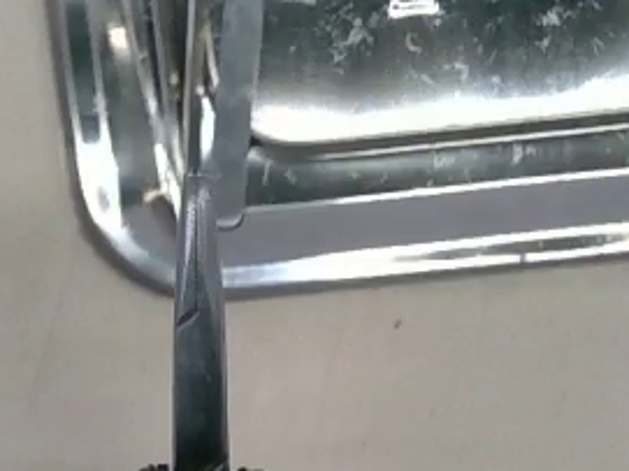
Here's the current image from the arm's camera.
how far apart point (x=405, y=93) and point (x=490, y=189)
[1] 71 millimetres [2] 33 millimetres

2

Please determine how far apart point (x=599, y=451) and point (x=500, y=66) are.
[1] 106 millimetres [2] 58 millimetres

1

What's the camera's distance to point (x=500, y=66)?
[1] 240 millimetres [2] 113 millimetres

1

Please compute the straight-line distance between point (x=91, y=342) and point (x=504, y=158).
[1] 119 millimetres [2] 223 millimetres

1

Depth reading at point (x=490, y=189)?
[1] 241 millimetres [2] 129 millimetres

1

